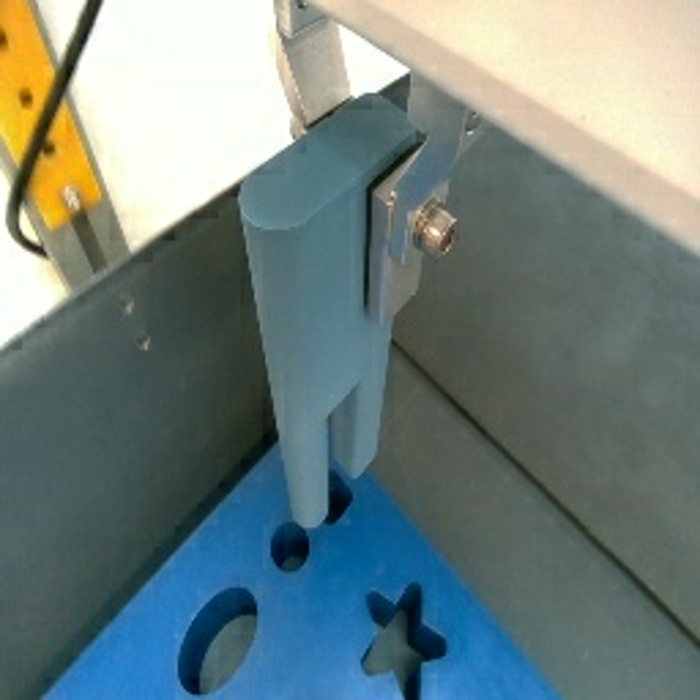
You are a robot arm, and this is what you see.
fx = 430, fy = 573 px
Depth reading at the spot at pixel [348, 499]? Answer in a sentence.
=> From where the picture was taken, the spot at pixel [348, 499] is about 26.8 cm away.
What's the distance between the spot at pixel [520, 192] and the spot at pixel [75, 332]? Answer in a sentence.
=> The straight-line distance between the spot at pixel [520, 192] and the spot at pixel [75, 332] is 30.0 cm.
Estimate depth: the spot at pixel [75, 332]. Answer in a sentence.
=> The estimated depth of the spot at pixel [75, 332] from the camera is 20.6 cm.
Of the spot at pixel [69, 643] and the spot at pixel [444, 222], which sits deeper in the scene? Answer in a sentence.
=> Between the spot at pixel [444, 222] and the spot at pixel [69, 643], the one that lies farther from the camera is the spot at pixel [69, 643].
Which is the more distant of the spot at pixel [334, 129] and the spot at pixel [334, 397]? Answer in a sentence.
=> Between the spot at pixel [334, 129] and the spot at pixel [334, 397], the more distant from the lens is the spot at pixel [334, 397].
Looking at this photo, what's the depth of the spot at pixel [520, 192]? Answer in a sentence.
=> Seen from the camera, the spot at pixel [520, 192] lies at a depth of 32.0 cm.
